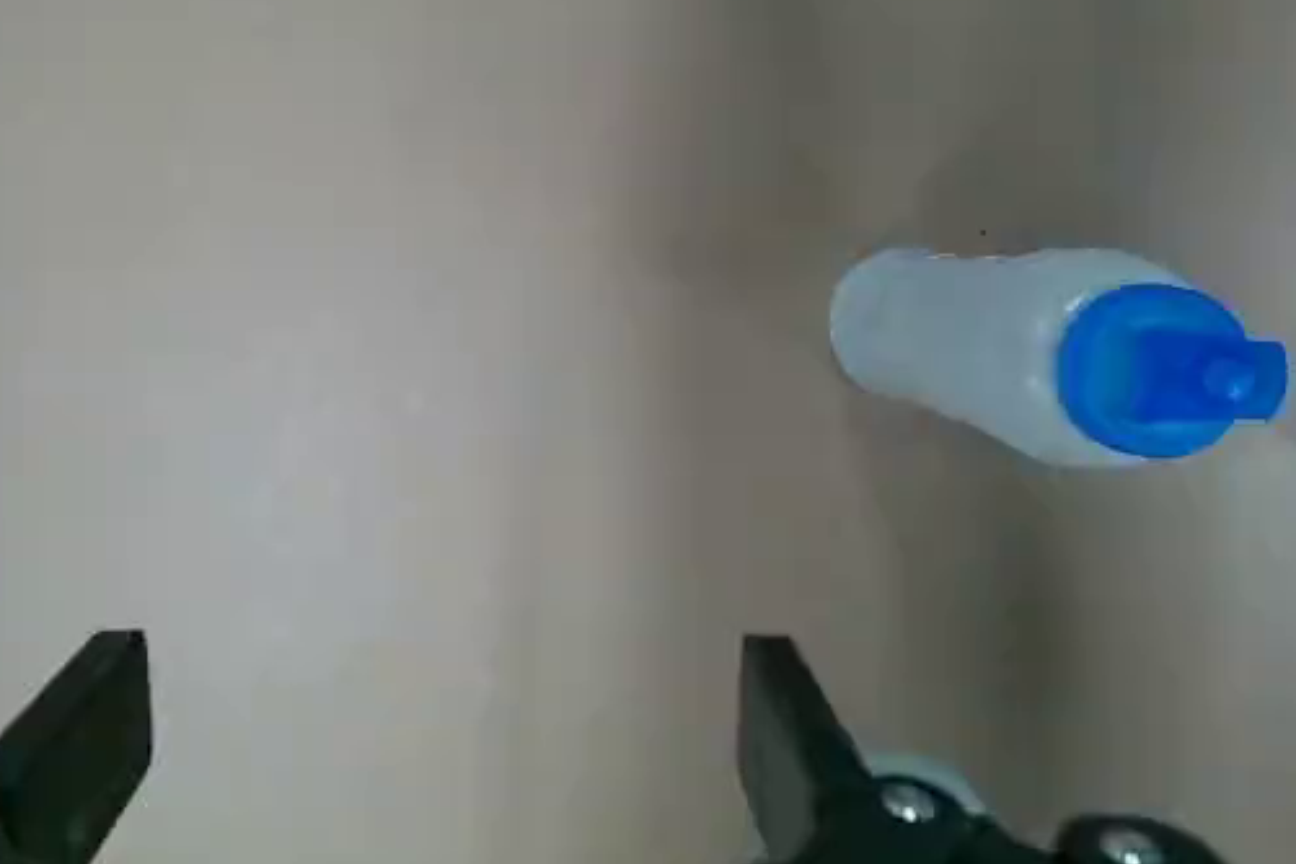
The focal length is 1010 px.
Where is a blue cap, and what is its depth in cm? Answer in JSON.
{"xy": [1162, 373], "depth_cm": 34.3}
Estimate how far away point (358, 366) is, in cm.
59.7
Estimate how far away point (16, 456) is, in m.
0.600
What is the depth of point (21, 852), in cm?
10.6
